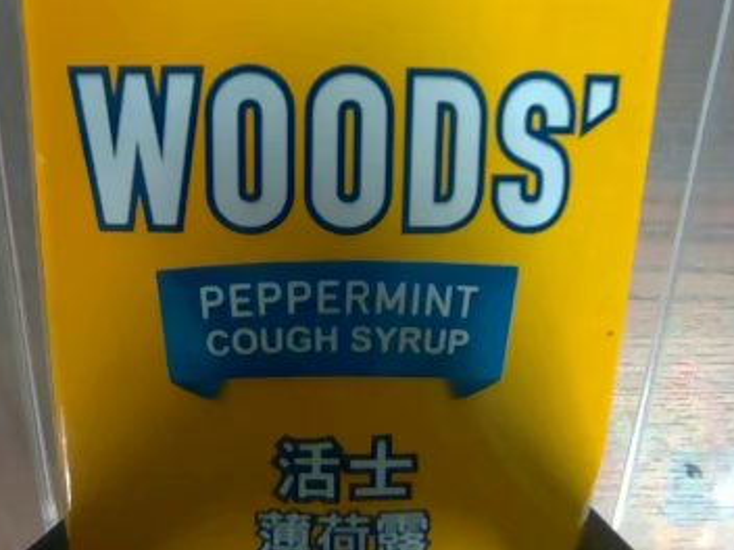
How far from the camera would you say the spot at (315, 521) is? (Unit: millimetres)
Around 68 millimetres.

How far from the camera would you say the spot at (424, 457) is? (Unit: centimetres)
Close to 6.7 centimetres.

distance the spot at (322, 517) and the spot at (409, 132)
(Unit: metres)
Roughly 0.038 metres in a straight line.

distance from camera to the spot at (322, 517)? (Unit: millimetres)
Its depth is about 68 millimetres.

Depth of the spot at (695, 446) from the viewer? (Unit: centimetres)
Around 23.1 centimetres.

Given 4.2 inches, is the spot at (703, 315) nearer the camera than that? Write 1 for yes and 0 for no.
0

